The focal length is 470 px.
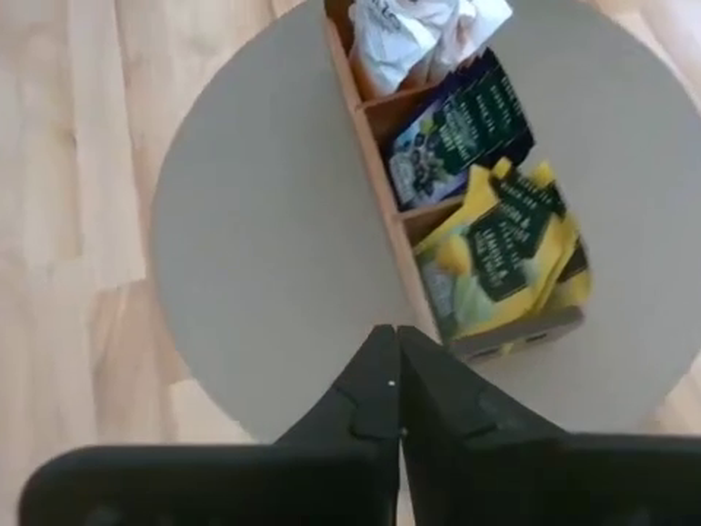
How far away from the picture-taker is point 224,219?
337 millimetres

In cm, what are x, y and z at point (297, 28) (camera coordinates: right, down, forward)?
(-4.3, -19.0, 38.5)

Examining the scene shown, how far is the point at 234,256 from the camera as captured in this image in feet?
1.070

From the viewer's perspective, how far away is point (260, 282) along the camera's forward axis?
31.7 centimetres

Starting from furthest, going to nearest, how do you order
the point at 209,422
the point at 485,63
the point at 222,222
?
the point at 222,222
the point at 209,422
the point at 485,63

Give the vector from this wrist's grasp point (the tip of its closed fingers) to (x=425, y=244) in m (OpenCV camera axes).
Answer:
(0.031, -0.030, 0.154)

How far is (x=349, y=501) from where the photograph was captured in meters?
0.036

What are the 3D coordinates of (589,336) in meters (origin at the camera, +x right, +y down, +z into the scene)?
(0.140, 0.043, 0.275)

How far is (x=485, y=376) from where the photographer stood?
0.907 ft

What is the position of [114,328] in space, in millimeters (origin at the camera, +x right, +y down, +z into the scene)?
(-162, 45, 323)

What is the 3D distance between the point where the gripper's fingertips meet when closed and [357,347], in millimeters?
187

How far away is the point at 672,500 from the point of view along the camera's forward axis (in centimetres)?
3.6

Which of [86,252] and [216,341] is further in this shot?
[86,252]

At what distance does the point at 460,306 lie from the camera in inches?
9.75

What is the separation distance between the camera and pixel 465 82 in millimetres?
268

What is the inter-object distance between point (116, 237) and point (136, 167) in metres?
0.058

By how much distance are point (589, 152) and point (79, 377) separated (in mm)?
372

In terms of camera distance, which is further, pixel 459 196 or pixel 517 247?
pixel 459 196

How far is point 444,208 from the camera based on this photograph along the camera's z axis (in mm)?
263

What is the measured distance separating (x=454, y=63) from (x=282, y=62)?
0.506ft

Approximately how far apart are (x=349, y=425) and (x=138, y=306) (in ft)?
0.993

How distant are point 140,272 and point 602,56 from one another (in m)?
0.362

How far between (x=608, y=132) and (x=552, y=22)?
0.100 metres

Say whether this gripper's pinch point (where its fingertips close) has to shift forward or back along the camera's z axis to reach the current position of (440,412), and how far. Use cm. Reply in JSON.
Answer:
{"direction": "back", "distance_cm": 4.0}

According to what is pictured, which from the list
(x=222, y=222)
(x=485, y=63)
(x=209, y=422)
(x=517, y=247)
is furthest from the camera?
(x=222, y=222)

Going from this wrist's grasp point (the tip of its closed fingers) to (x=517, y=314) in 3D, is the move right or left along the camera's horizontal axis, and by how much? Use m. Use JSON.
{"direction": "right", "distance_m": 0.068}
